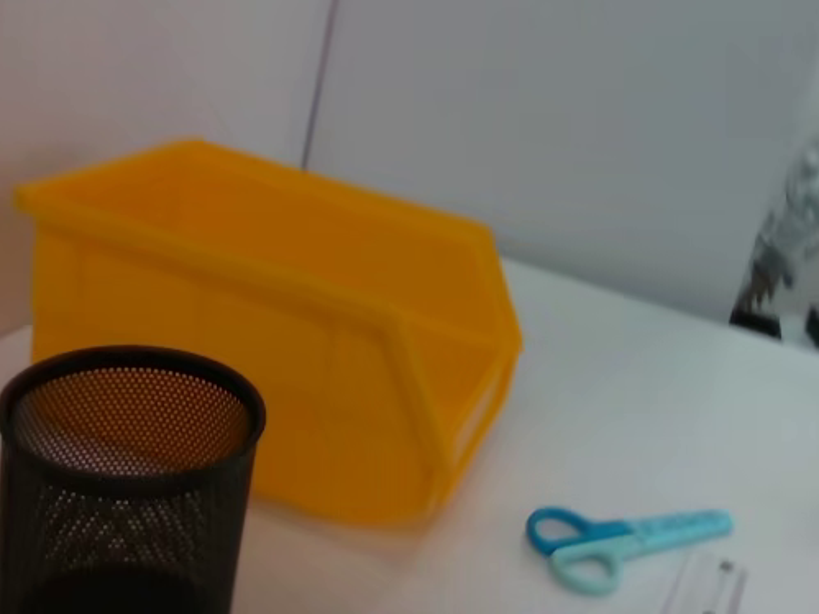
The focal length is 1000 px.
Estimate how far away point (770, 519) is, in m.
0.541
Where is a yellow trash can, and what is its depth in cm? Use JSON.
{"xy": [274, 320], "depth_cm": 42.2}
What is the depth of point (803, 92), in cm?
78.4
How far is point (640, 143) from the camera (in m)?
0.818
